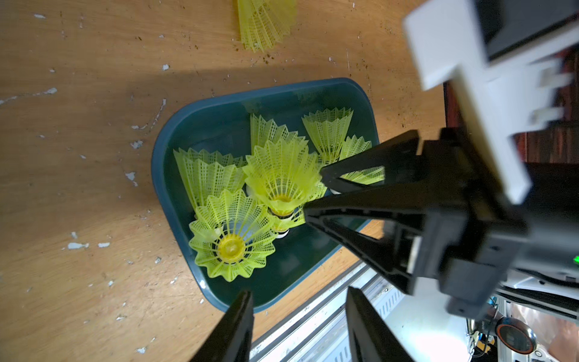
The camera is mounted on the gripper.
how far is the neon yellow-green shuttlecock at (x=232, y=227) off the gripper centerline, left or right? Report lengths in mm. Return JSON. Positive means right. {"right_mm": -55}
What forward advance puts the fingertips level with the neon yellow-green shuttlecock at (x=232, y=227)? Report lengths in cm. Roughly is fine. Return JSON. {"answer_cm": 8}
